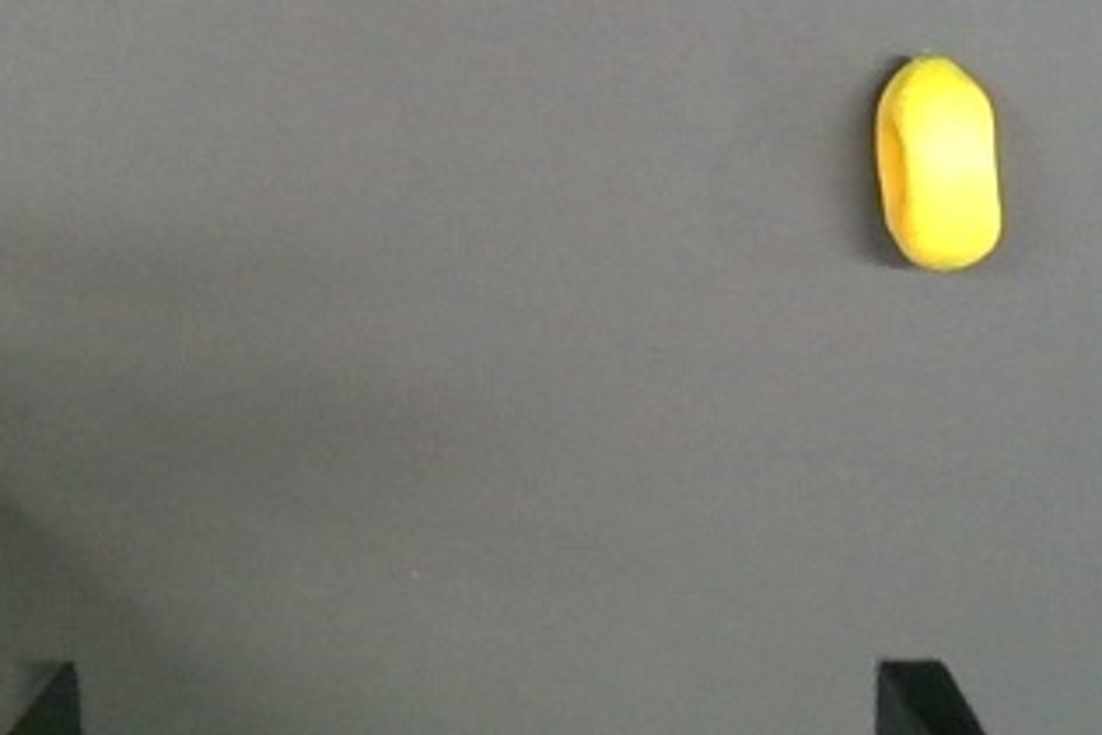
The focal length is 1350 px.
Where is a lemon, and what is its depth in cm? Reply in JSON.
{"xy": [939, 166], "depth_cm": 51.8}
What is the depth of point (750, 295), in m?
0.580
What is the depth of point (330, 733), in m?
0.636
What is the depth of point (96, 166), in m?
0.570
